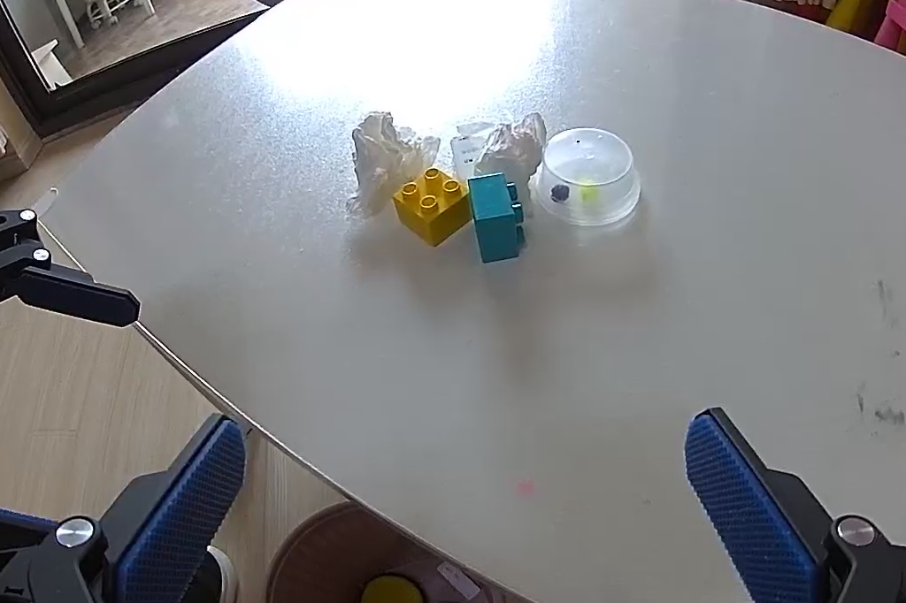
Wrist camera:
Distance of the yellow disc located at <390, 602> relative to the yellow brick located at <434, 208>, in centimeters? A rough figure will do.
49 centimetres
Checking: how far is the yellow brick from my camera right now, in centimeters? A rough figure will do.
28 centimetres
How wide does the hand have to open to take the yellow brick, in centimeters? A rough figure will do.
4 centimetres
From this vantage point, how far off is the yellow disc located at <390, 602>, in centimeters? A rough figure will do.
53 centimetres
